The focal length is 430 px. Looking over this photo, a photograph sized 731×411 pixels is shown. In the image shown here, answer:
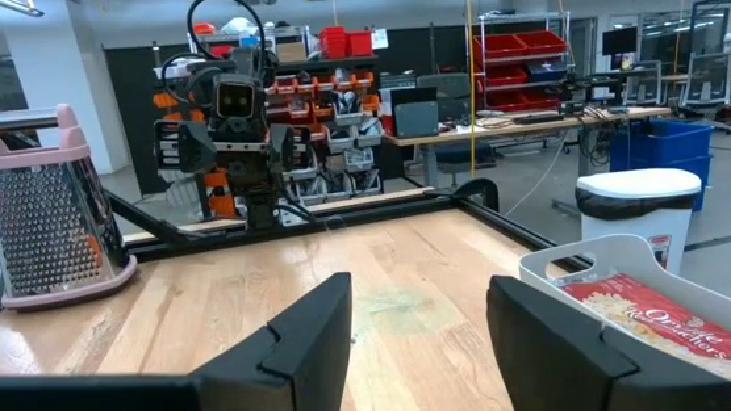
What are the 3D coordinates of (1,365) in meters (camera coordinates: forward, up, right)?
(0.449, -0.167, -0.378)

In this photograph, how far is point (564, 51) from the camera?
4.266m

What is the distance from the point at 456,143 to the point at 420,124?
1.670 feet

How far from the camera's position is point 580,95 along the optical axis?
3.336 metres

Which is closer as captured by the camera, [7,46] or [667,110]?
[667,110]

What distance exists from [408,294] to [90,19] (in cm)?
507.6

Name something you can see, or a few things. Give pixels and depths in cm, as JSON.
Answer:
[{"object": "grater", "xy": [45, 227], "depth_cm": 55.2}]

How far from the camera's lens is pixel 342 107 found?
2.202 m

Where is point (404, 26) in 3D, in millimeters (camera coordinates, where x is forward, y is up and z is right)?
(4586, 1894, 413)

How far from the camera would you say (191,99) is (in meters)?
0.570

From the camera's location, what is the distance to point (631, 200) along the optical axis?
1.523m

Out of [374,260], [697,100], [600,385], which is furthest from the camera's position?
[697,100]

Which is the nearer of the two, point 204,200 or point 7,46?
point 204,200

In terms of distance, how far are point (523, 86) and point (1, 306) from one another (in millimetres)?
4017

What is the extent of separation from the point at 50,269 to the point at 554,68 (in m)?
4.483

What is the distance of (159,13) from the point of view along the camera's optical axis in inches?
171.77

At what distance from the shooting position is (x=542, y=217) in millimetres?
2813

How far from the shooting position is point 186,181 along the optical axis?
2.679m
